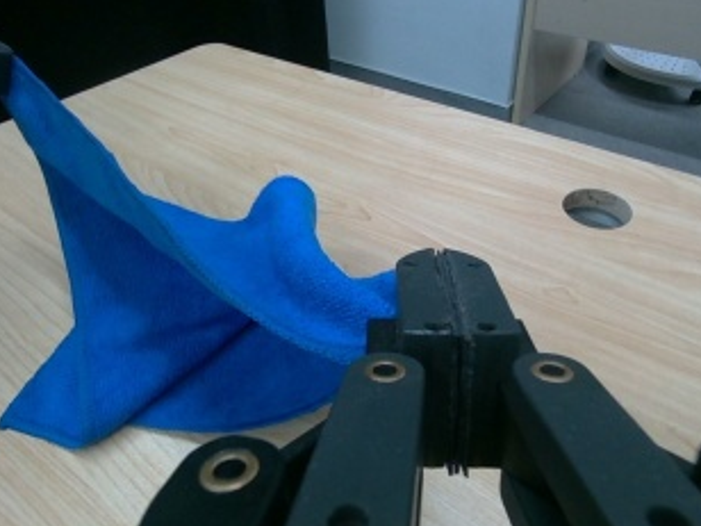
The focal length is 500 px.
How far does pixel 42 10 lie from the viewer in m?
1.189

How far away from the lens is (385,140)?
452 millimetres

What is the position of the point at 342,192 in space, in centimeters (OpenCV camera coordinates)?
(-0.5, -5.7, 39.8)

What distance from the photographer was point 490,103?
62.30 inches

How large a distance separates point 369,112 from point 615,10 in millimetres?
1111

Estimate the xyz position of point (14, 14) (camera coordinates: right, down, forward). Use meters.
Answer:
(-0.735, -0.548, 1.150)

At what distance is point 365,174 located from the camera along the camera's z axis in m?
0.414

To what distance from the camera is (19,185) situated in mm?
448

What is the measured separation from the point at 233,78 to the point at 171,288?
37.0 centimetres

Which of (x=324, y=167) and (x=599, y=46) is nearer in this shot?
(x=324, y=167)

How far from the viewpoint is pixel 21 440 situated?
26.5 cm

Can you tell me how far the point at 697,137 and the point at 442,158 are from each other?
1.463 m

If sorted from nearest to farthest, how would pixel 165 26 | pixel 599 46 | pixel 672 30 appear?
pixel 672 30 → pixel 165 26 → pixel 599 46

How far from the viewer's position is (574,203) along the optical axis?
36.3 centimetres

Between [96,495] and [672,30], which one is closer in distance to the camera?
[96,495]

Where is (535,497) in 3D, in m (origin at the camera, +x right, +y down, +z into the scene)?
(0.025, 0.032, 0.065)

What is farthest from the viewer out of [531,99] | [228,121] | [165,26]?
[531,99]

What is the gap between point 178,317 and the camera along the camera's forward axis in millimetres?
288

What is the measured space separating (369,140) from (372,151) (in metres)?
0.019

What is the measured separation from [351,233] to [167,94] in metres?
0.332

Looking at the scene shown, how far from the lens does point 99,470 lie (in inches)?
9.77

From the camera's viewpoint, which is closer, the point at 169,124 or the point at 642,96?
the point at 169,124

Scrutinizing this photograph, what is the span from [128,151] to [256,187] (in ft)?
0.486
